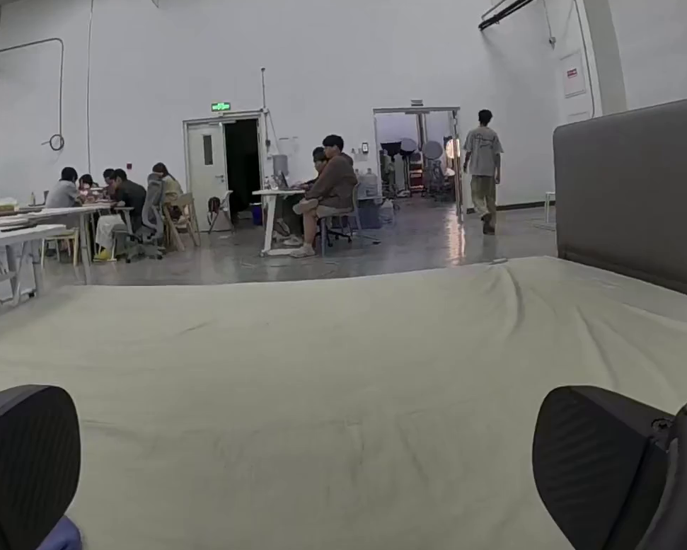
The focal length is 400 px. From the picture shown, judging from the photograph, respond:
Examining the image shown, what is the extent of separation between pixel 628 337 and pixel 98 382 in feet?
3.429

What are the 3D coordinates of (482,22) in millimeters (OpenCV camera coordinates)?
(2892, -4780, 6554)

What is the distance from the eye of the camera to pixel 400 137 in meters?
7.320

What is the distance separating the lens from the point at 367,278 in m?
1.427

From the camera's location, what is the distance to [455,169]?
7.440 m

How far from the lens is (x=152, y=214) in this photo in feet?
14.447

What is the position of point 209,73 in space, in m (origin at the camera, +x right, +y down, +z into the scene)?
(-2.401, -3.550, 6.294)

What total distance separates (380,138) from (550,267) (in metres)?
6.470

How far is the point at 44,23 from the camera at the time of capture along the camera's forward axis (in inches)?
214.08

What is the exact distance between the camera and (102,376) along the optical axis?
68.2 cm

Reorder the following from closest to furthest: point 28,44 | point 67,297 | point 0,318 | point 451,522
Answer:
point 451,522 → point 0,318 → point 67,297 → point 28,44

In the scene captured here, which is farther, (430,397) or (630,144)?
(630,144)

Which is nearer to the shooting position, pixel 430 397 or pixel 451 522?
pixel 451 522

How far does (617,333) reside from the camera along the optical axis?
0.745 metres

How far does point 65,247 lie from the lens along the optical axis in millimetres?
4375

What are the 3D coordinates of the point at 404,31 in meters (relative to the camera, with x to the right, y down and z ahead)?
(1.252, -4.503, 6.583)

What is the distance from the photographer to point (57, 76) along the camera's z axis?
5779 millimetres

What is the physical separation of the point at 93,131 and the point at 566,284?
25.493 ft

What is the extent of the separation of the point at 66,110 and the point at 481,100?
8.135 meters

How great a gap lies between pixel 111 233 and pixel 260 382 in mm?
4459

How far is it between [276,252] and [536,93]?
638.3 centimetres

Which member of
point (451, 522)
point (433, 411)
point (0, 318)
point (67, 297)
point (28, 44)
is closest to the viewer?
point (451, 522)

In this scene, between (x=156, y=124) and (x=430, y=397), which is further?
(x=156, y=124)
